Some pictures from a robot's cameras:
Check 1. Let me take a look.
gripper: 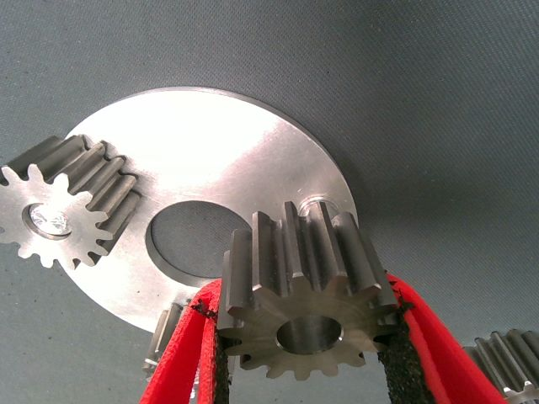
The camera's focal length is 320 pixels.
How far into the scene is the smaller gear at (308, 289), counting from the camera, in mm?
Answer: 67 millimetres
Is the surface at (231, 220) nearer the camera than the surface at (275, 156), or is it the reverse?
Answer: The surface at (275, 156)
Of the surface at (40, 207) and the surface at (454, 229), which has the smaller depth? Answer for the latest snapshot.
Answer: The surface at (40, 207)
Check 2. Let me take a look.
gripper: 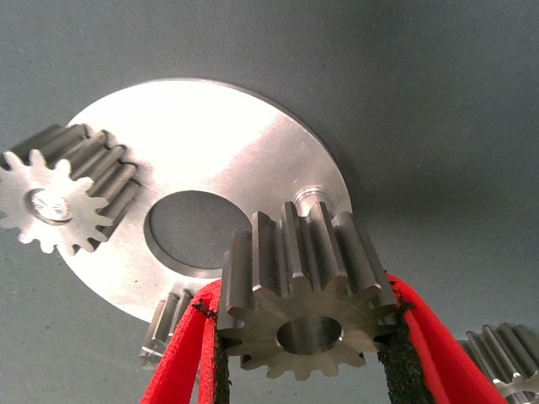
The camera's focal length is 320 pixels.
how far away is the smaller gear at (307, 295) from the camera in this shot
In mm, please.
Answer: 68 millimetres
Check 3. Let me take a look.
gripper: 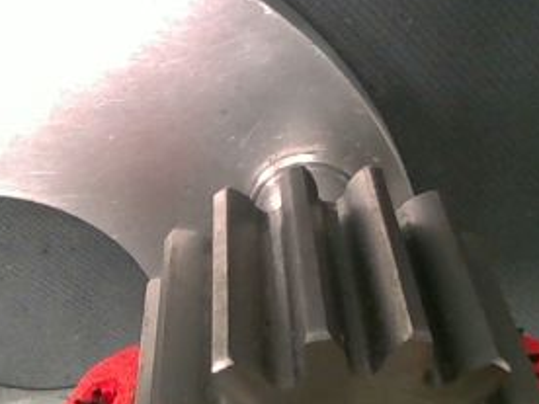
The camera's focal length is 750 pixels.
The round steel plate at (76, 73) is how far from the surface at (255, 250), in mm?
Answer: 33 millimetres
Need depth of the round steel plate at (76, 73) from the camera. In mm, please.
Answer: 94 millimetres
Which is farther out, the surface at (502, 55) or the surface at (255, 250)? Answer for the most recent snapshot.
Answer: The surface at (502, 55)
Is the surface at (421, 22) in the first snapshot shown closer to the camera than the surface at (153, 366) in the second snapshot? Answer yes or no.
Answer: Yes
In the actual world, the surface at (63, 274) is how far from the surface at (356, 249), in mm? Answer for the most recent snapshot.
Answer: 60 millimetres
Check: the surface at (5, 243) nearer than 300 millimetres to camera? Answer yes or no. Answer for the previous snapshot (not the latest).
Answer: Yes
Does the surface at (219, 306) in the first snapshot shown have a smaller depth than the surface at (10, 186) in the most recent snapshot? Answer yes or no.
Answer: Yes
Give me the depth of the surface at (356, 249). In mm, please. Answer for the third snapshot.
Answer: 80 millimetres
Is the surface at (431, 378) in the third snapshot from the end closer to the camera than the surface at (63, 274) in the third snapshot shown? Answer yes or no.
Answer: Yes
